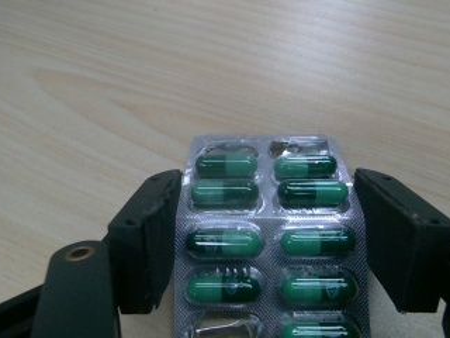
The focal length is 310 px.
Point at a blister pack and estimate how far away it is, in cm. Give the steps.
Pixel: (270, 264)
Edge pixels: (176, 236), (363, 236)
Apparent span = 363 - 176 = 187 px
Physical span ≈ 5.0 cm
Depth = focal length * physical span / apparent span = 310 * 5.0 / 187 = 8.3 cm
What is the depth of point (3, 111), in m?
0.138
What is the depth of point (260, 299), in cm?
7.6
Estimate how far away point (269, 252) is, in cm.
7.9
